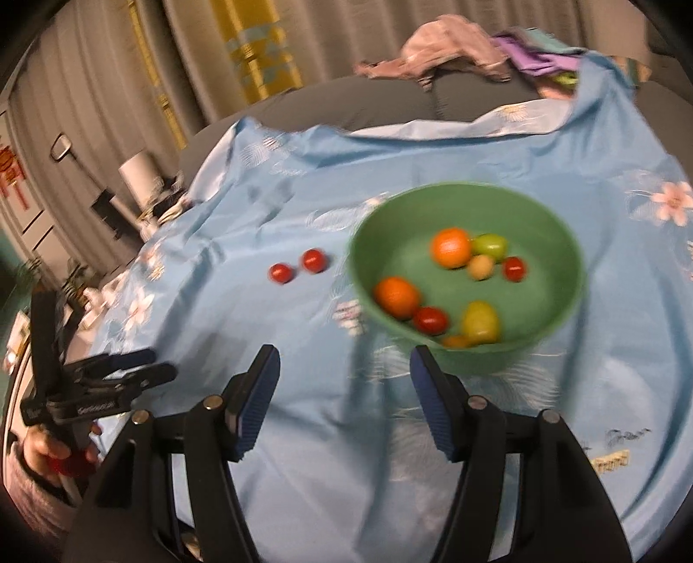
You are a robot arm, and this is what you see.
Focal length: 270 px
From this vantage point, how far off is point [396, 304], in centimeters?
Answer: About 22.8 cm from the camera.
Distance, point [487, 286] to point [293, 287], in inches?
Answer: It comes to 8.9 in.
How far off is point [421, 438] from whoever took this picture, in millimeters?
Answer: Point [421, 438] sits about 167 mm away.
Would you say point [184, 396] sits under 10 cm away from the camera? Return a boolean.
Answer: false
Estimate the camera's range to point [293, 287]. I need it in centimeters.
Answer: Its depth is about 32.7 cm.
